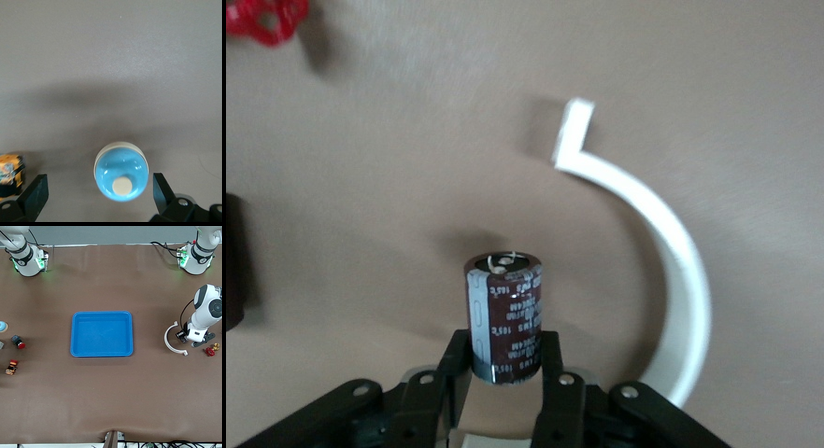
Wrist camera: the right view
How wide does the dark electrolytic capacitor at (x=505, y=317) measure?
roughly 2.8 cm

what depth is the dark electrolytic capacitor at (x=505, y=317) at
About 13.4 cm from the camera.

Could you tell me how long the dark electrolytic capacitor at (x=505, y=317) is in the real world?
I'd guess 5.2 cm.

